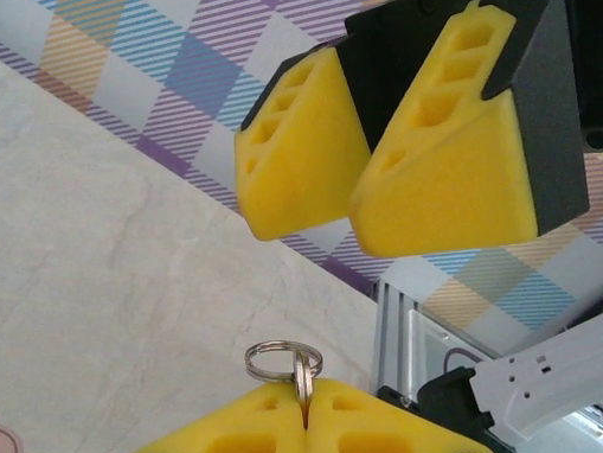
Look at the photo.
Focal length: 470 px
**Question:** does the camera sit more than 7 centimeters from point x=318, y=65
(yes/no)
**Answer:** yes

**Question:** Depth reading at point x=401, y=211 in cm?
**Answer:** 9.3 centimeters

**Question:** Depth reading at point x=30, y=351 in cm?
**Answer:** 38.8 centimeters

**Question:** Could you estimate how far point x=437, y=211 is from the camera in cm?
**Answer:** 9.3 centimeters

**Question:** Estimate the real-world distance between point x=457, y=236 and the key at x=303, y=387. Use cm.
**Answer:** 4.4 centimeters

